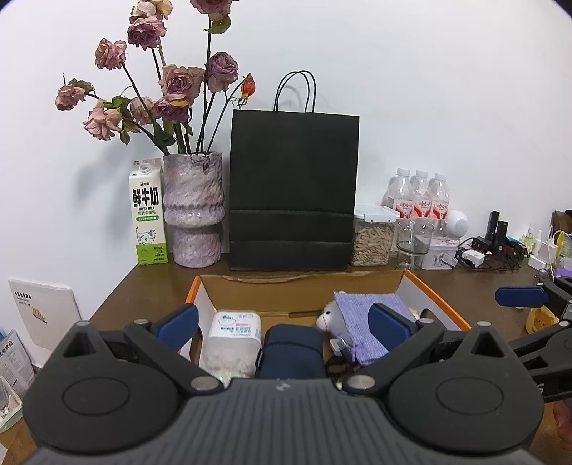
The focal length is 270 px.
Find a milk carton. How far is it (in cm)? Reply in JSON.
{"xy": [147, 211], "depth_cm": 52.1}
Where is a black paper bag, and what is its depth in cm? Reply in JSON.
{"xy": [293, 193], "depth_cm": 52.1}
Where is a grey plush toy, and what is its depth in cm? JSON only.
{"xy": [330, 316], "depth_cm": 34.3}
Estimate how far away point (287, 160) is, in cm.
50.2
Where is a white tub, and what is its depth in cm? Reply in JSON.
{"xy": [234, 327], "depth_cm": 30.3}
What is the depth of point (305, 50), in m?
0.519
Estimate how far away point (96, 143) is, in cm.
54.8
